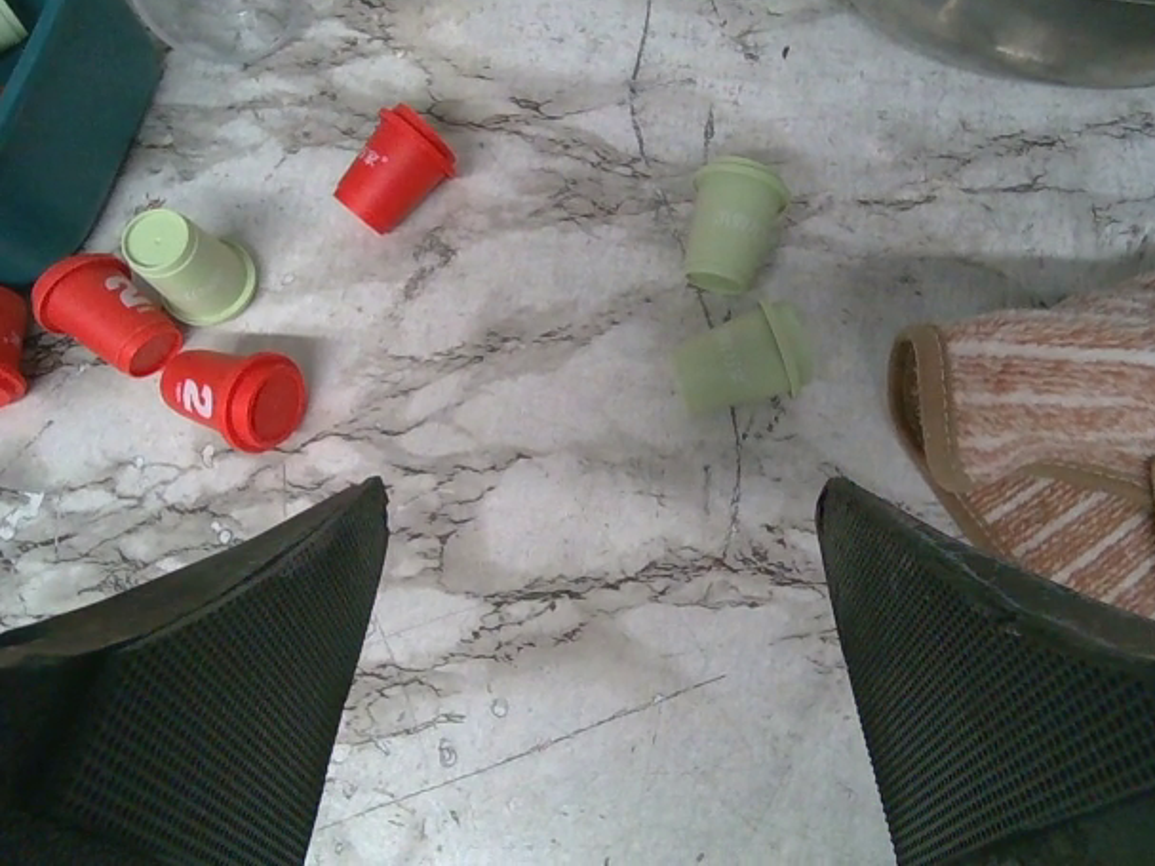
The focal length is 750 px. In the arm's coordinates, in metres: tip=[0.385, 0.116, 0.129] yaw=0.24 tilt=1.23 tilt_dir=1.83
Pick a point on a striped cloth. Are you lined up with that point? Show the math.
Striped cloth: pixel (1034, 417)
Going straight down, the gripper lands at: (621, 580)
Error right in the picture ≈ 0.120 m
Error up in the picture ≈ 0.036 m
Picture right, in the arm's axes = (cos(yaw), sin(yaw)) = (cos(0.24), sin(0.24)) = (0.971, 0.238)
Picture up, in the arm's axes = (-sin(yaw), cos(yaw)) = (-0.238, 0.971)
Move = error right · picture right + error up · picture up = 0.120 · (0.971, 0.238) + 0.036 · (-0.238, 0.971) = (0.108, 0.064) m
Goal = tip + move = (0.385, 0.116) + (0.108, 0.064) = (0.493, 0.180) m
Distance to move = √(0.108² + 0.064²) = 0.126 m
Lined up (within 0.02 m)? 0.126 ≥ 0.02, so no
